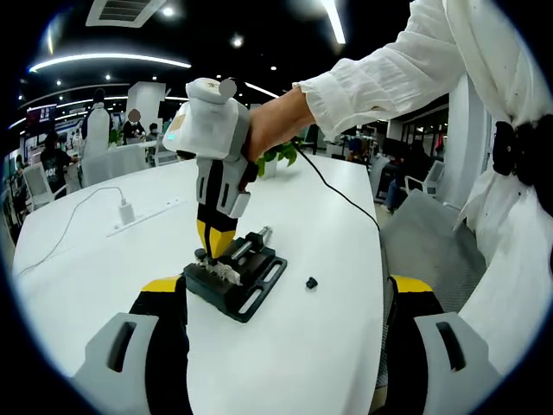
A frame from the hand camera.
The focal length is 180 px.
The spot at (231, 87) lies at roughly 0.14 meters from the camera.
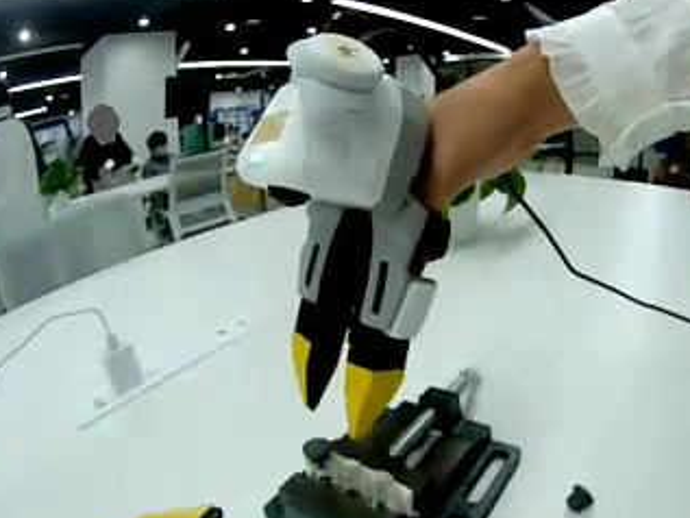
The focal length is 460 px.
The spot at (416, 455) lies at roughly 0.30 meters from the camera.
